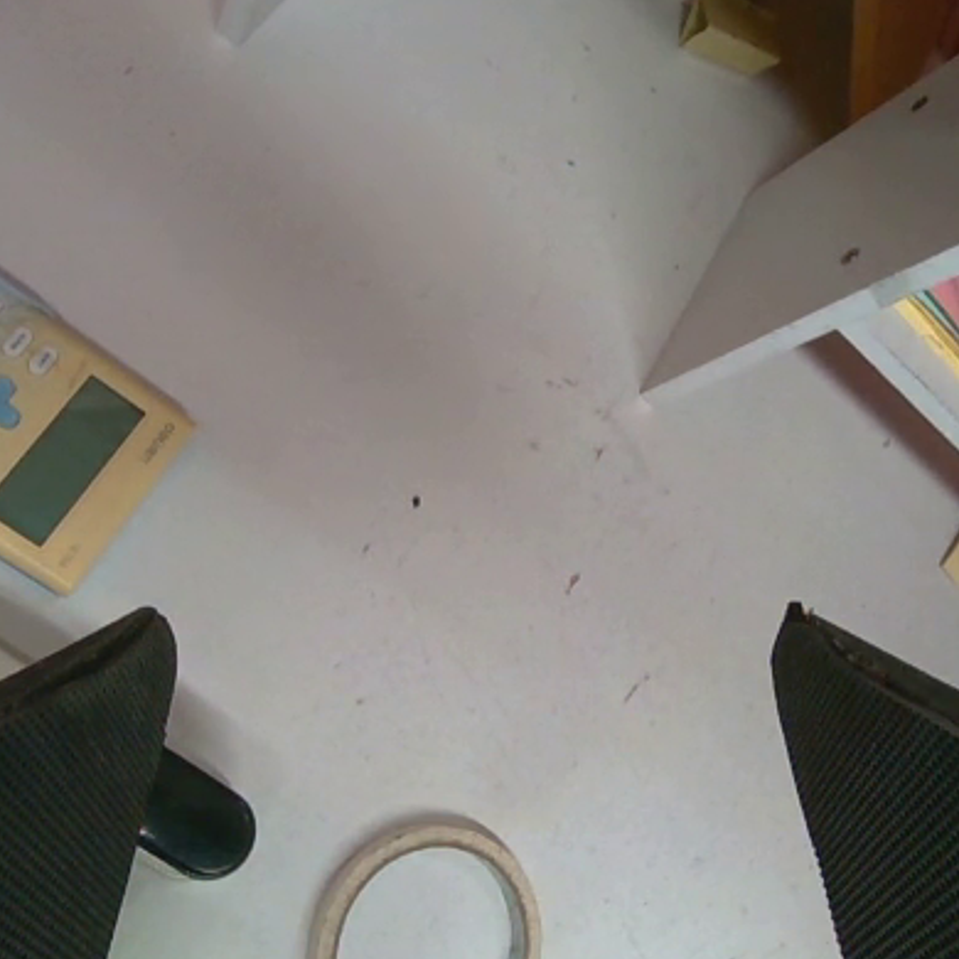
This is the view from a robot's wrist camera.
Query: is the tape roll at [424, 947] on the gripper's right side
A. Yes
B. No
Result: B
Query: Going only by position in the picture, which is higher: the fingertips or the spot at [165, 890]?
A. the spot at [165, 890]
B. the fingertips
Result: B
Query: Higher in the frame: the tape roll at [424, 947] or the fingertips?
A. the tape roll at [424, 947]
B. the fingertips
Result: B
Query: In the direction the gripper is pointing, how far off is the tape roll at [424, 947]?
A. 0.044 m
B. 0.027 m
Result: B
